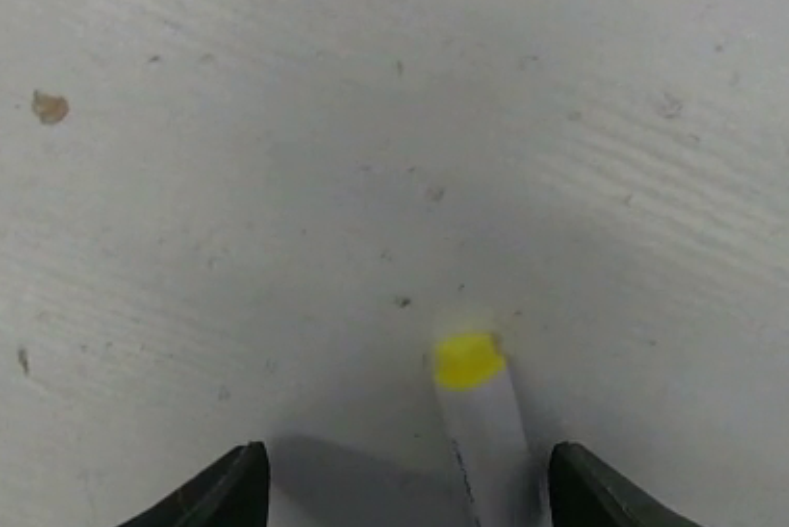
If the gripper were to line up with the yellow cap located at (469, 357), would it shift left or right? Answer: right
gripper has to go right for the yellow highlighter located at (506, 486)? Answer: yes
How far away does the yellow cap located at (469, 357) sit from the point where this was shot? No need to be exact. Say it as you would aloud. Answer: fifteen centimetres
